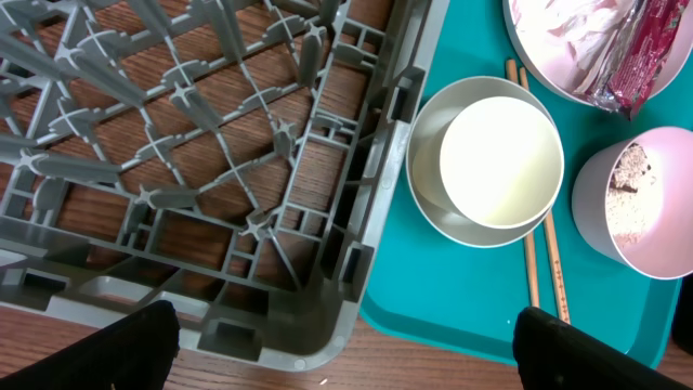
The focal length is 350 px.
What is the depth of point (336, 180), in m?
0.271
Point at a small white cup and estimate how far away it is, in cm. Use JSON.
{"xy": [487, 172], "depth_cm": 20.4}
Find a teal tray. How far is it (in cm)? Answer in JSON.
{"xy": [446, 297], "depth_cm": 29.0}
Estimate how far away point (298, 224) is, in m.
0.262
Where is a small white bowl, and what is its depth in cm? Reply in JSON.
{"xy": [472, 90], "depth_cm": 24.4}
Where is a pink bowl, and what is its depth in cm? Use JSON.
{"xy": [661, 256], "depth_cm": 29.7}
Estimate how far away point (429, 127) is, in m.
0.236
